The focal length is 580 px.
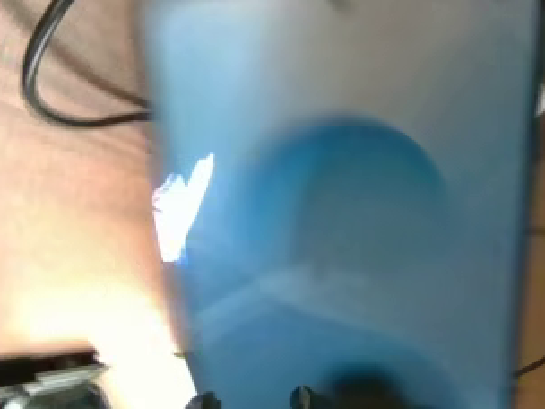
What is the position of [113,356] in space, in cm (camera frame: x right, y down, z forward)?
(-20.1, 19.1, 72.6)

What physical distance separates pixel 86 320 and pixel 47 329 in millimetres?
40

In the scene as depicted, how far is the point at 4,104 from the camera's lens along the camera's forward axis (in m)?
0.238

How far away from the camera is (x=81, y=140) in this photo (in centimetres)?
28.4

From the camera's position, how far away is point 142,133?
0.995 feet

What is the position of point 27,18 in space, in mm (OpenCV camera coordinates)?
(-87, -65, 205)

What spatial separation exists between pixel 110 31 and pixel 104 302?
0.343m

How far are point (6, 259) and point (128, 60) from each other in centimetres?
18.0

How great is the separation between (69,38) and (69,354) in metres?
0.484

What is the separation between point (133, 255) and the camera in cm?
44.7

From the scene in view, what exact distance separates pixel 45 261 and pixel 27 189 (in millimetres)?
99

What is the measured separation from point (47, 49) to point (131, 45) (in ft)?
0.112

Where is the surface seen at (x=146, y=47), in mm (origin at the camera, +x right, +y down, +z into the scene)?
(-53, -66, 246)

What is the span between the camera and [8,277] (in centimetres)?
38.3

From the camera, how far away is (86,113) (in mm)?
267

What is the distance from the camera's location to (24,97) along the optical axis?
239mm

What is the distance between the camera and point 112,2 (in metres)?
0.216

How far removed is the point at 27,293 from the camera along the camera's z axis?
1.393 ft
